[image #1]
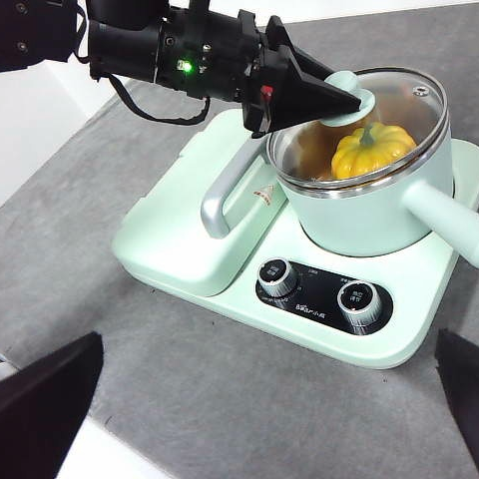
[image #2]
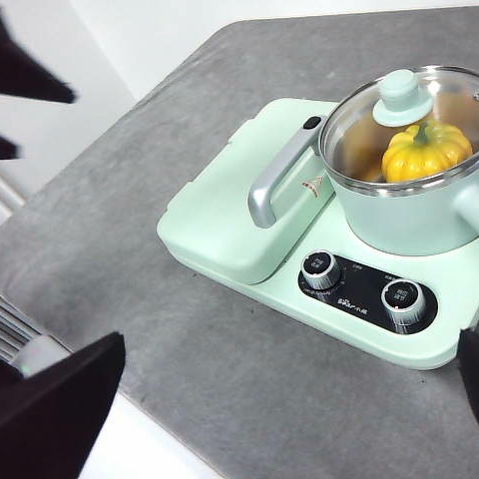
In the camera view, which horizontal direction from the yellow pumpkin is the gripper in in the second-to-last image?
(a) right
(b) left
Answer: b
